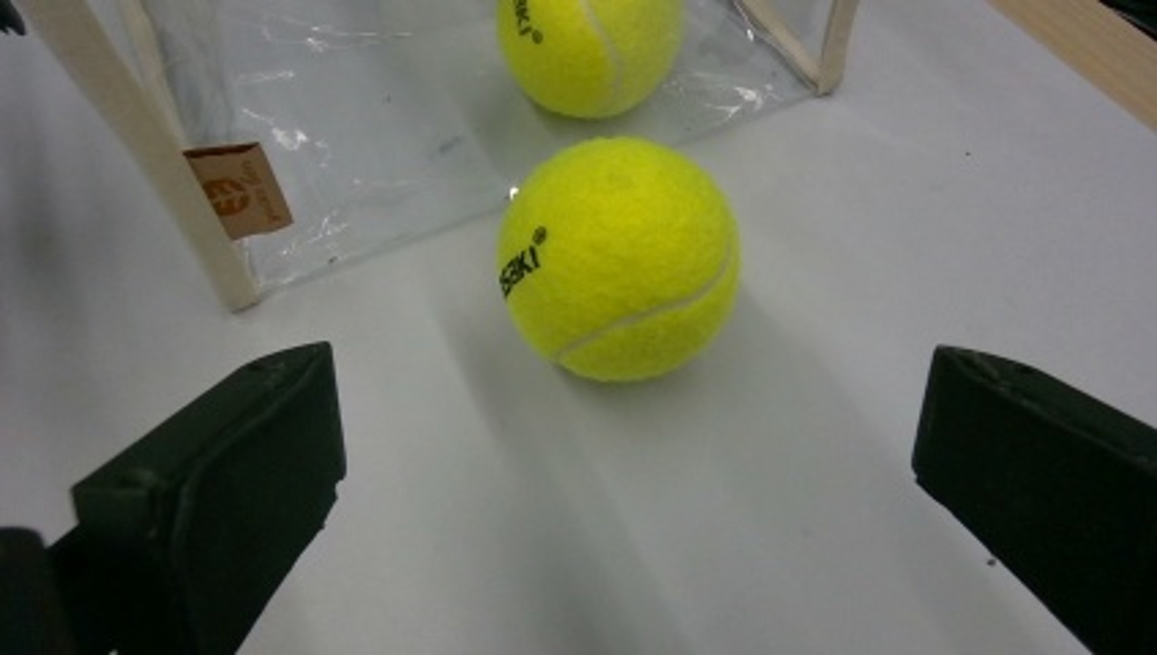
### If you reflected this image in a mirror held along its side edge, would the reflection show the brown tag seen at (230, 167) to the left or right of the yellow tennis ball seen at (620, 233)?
Right

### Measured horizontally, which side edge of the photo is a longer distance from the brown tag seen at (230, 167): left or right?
Right

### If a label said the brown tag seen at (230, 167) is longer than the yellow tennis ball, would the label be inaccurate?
Yes

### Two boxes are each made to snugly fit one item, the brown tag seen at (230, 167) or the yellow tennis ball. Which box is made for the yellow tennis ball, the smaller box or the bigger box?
The bigger box

